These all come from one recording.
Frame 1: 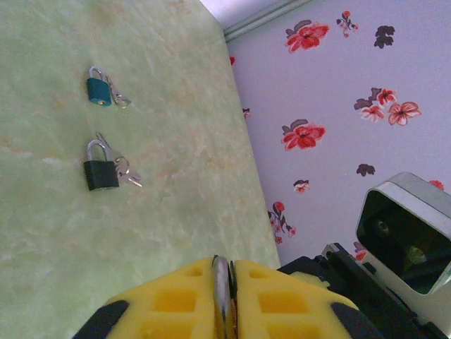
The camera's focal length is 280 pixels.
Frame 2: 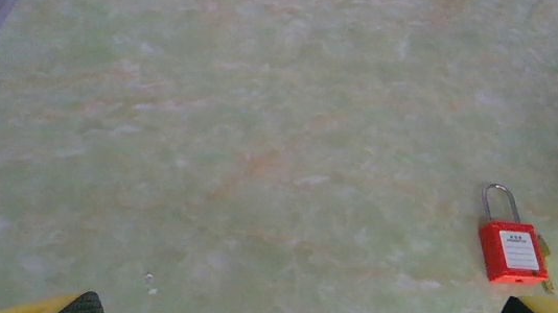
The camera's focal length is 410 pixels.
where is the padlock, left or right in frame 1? Left.
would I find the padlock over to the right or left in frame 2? Right.
